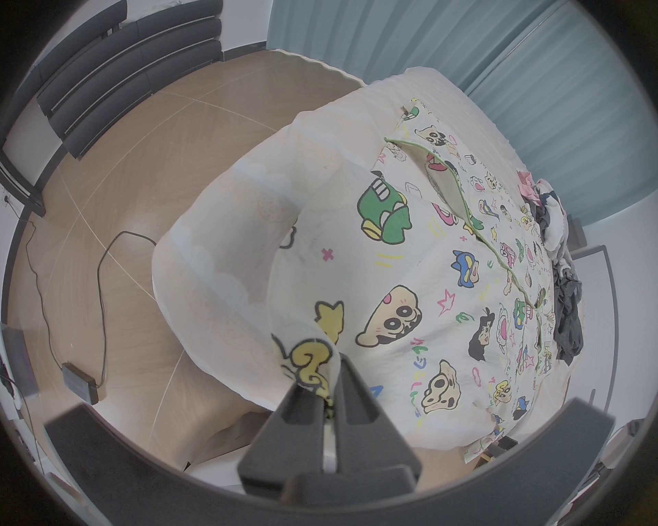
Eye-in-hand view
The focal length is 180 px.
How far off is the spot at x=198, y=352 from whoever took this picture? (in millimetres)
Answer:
108 millimetres.
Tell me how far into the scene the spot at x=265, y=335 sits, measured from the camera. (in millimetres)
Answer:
99 millimetres.
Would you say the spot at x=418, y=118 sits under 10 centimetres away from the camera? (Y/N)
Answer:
N.
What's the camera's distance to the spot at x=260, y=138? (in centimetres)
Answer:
62.8 centimetres.
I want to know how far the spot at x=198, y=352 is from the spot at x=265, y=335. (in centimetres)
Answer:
6.5 centimetres.
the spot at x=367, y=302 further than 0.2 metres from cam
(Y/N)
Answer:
N.
